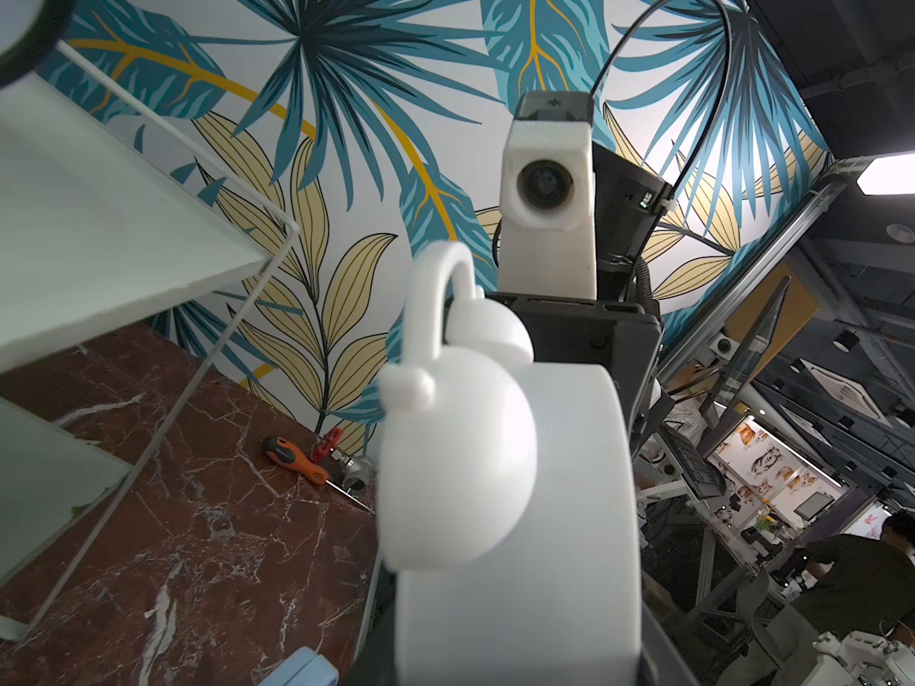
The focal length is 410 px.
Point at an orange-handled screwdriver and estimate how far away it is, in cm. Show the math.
Position in the image: (279, 448)
Opposite edges: (263, 441), (328, 478)
Apparent span = √((328 - 263)² + (478 - 441)²) = 75 px
Physical span ≈ 10.3 cm
Distance = focal length · physical span / apparent span = 410 · 10.3 / 75 = 56.3 cm
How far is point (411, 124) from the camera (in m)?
0.615
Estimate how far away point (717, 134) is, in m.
0.679
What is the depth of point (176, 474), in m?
0.476
